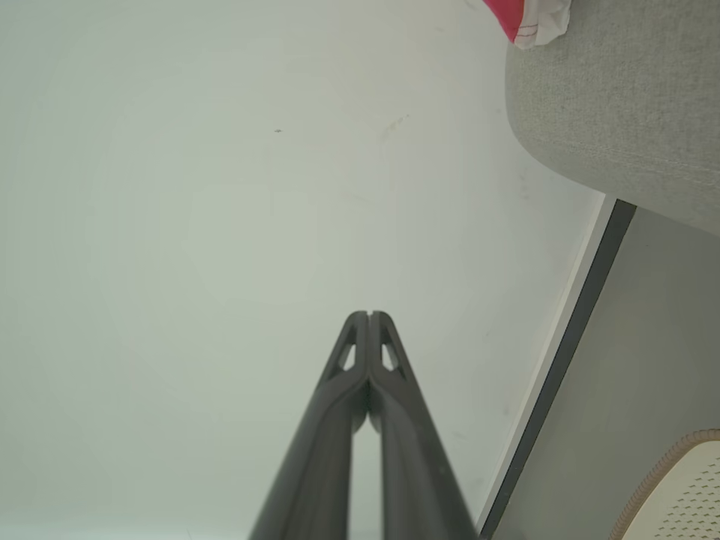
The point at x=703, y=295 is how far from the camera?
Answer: 46.8 centimetres
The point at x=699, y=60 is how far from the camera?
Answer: 15.8 centimetres
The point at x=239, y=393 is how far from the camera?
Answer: 72.5 centimetres
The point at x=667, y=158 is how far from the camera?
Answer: 19.3 centimetres
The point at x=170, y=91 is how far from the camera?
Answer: 52.0 centimetres
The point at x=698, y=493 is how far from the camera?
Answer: 33.5 centimetres
